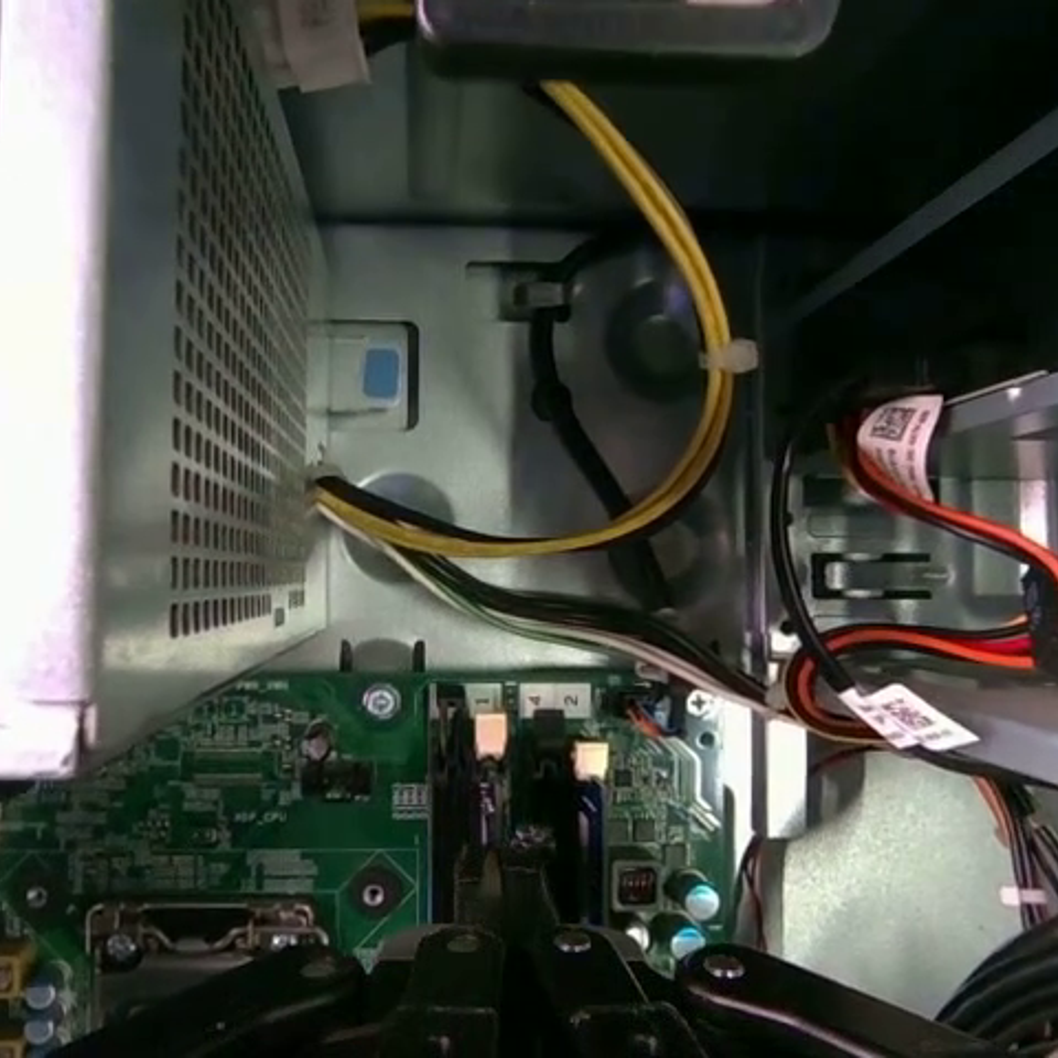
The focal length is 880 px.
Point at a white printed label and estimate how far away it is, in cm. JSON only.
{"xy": [898, 430], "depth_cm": 14.6}
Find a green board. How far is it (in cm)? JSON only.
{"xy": [265, 825], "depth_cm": 19.7}
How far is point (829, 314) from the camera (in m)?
0.188
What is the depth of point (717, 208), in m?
0.198
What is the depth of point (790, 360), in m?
0.209
